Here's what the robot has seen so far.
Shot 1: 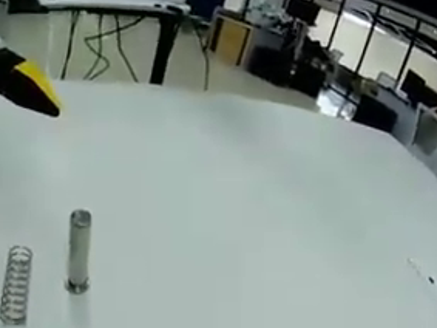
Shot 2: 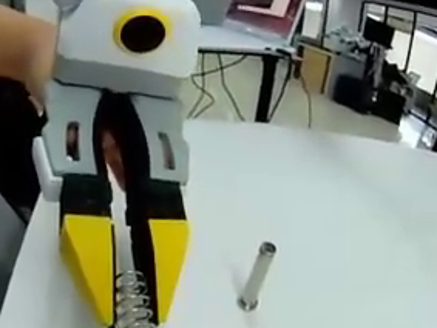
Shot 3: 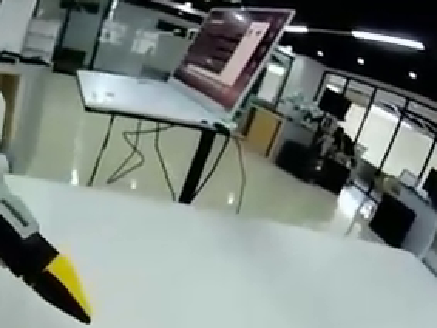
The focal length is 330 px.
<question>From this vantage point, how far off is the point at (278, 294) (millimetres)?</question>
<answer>421 mm</answer>
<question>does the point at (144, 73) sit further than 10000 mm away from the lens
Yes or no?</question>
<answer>No</answer>
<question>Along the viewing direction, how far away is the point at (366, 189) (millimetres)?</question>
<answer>5547 mm</answer>
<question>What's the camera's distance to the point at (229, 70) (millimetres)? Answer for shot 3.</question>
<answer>642 mm</answer>
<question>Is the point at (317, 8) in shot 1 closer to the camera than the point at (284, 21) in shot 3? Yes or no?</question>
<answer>No</answer>
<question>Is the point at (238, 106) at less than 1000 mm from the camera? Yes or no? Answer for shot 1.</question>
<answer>Yes</answer>
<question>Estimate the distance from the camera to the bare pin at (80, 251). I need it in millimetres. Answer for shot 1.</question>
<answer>164 mm</answer>
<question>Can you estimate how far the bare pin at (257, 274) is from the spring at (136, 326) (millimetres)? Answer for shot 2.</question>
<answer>123 mm</answer>
